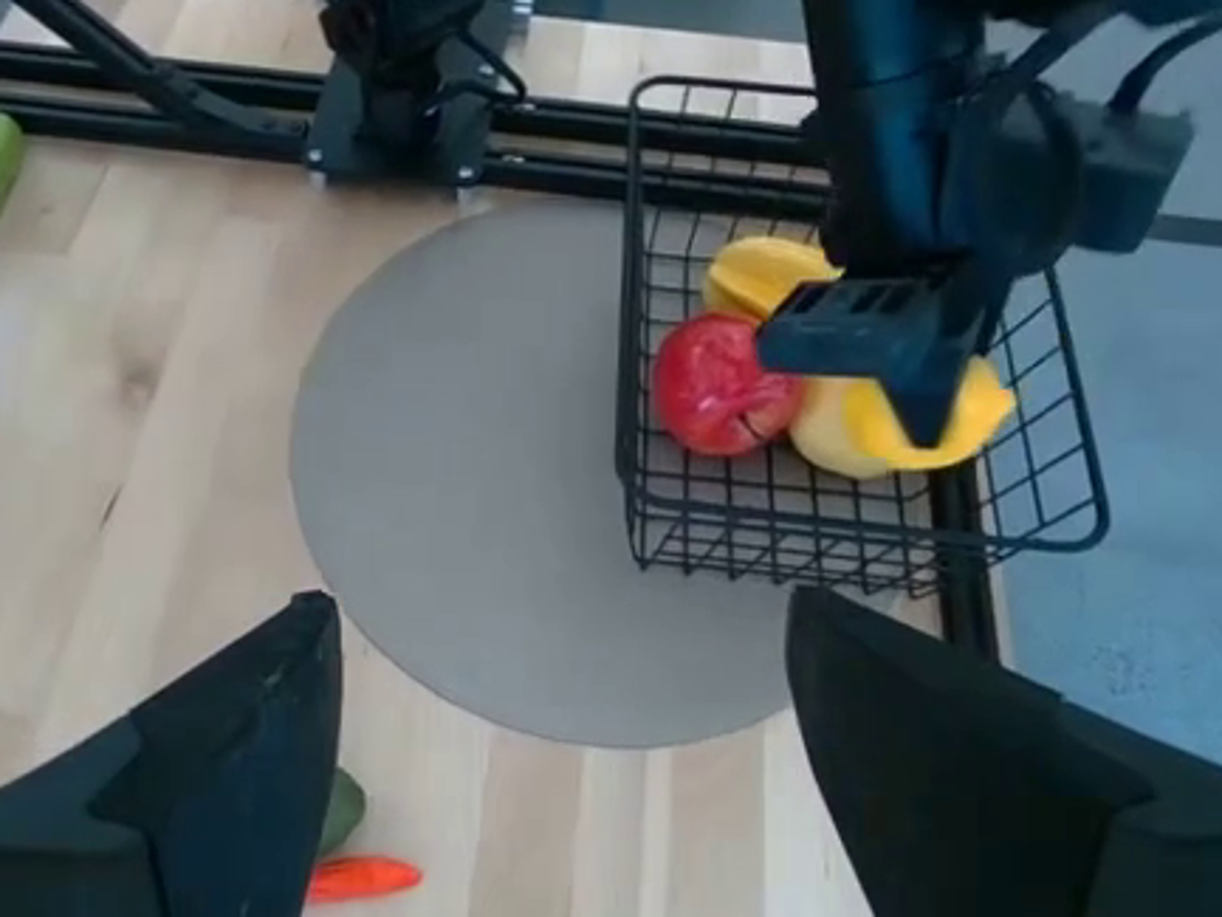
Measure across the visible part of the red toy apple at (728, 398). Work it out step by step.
Physical span ≈ 8.2 cm
Opposite edges: (670, 333), (766, 441)
Apparent span = √((766 − 670)² + (441 − 333)²) = 144 px
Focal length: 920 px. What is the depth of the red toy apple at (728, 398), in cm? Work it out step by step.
Depth = focal length × physical span / apparent span = 920 × 8.2 / 144 = 52.4 cm
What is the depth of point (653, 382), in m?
0.543
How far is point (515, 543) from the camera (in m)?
0.524
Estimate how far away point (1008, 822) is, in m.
0.068
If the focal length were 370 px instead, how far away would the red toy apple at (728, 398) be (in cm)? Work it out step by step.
Depth = focal length × physical span / apparent span = 370 × 8.2 / 144 = 21.1 cm
